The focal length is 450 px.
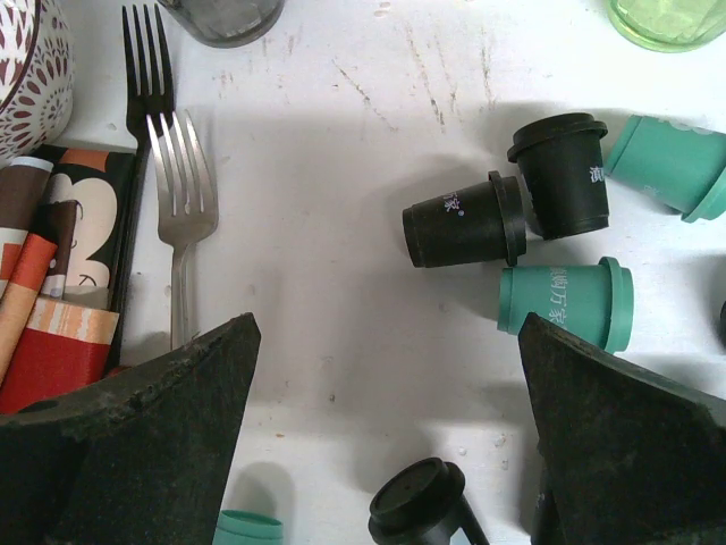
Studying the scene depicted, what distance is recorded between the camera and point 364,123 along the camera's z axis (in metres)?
0.20

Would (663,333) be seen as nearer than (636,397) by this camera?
No

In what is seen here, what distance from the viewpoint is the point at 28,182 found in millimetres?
178

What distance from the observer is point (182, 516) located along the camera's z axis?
93mm

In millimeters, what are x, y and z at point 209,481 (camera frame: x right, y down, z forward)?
(-37, 50, 107)

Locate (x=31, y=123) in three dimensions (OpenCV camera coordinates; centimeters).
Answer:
(-13.1, -5.9, 17.3)

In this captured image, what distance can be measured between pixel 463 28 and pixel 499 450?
18.9cm

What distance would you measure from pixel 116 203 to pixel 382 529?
0.17 metres

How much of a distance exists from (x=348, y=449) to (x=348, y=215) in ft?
0.32

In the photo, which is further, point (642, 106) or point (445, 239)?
point (642, 106)

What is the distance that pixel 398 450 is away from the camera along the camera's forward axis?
169 millimetres

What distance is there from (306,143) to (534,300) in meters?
0.12

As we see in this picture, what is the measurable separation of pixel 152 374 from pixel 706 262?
0.20 metres

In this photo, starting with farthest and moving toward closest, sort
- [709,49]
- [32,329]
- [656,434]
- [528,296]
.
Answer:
[709,49] → [32,329] → [528,296] → [656,434]

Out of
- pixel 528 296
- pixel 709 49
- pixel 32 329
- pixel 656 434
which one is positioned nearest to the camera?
pixel 656 434

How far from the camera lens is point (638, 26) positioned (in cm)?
19.4

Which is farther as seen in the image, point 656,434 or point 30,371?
point 30,371

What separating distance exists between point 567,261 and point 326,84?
0.446 feet

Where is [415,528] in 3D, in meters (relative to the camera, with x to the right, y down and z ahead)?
(0.016, 0.077, 0.134)

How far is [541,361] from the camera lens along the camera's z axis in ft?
0.41

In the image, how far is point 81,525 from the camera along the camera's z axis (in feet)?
0.21

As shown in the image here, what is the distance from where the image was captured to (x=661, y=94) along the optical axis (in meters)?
0.19

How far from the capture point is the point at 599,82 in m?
0.20
